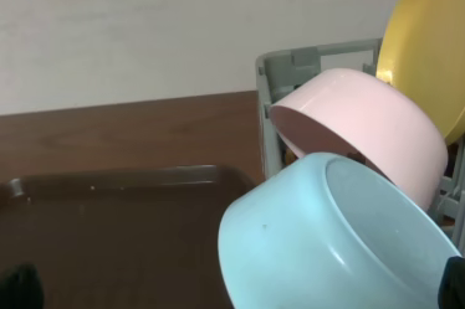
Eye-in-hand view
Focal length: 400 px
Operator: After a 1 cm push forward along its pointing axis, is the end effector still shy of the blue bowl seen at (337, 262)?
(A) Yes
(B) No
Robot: (A) Yes
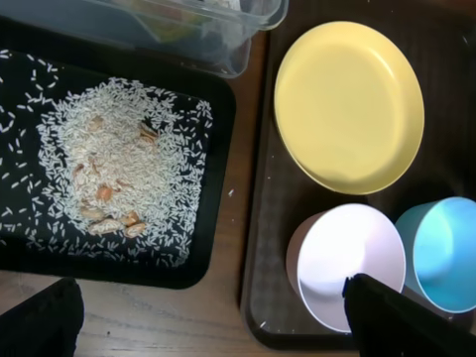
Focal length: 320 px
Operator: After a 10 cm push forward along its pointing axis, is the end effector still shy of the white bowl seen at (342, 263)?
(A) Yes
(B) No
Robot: (A) Yes
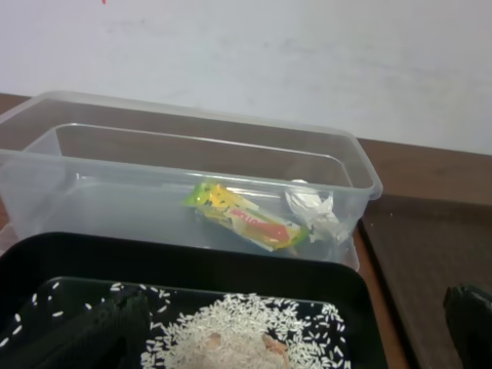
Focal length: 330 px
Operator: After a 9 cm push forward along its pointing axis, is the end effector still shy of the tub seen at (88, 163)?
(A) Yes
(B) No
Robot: (A) Yes
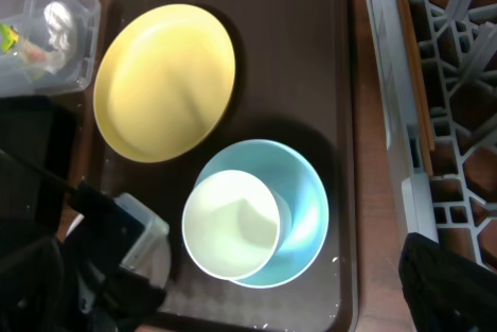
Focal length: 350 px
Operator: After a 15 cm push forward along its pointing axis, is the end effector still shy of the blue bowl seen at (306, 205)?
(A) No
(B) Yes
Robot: (B) Yes
